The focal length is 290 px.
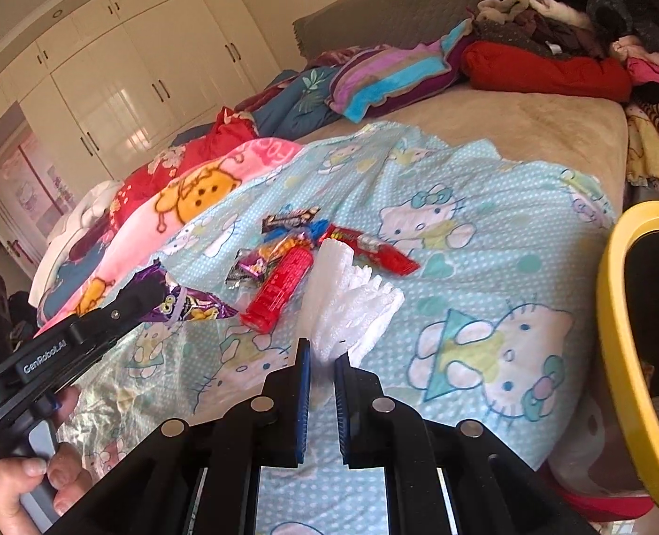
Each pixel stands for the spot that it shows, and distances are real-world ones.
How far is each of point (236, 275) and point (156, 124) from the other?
2612 mm

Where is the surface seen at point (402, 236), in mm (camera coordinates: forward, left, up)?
(292, -75, 32)

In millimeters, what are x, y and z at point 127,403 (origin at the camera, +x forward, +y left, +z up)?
(254, 242, -162)

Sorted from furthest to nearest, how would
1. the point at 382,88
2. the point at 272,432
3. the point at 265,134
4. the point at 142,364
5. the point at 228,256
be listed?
1. the point at 265,134
2. the point at 382,88
3. the point at 228,256
4. the point at 142,364
5. the point at 272,432

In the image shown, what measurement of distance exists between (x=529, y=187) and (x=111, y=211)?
1.013 m

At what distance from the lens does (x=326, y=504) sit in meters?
0.128

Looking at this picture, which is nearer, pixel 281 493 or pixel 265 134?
pixel 281 493

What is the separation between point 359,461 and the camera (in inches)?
2.38

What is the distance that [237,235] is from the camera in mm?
421

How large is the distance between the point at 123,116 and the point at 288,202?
8.455 feet

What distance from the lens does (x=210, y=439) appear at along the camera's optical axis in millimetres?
65

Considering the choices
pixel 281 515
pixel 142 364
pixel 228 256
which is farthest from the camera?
pixel 228 256

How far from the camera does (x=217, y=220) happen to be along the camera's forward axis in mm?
512

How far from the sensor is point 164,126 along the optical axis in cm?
209.4

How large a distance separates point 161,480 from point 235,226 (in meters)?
0.412

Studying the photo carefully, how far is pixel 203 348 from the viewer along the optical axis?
0.271m

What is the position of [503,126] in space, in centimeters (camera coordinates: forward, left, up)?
(39.5, -30.7, 25.0)

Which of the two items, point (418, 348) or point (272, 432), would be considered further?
point (418, 348)

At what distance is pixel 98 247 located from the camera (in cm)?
70.1

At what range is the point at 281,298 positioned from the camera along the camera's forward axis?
0.867 ft

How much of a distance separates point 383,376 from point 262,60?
3198 millimetres

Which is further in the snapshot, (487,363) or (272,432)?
(487,363)

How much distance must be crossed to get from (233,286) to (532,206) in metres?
0.337
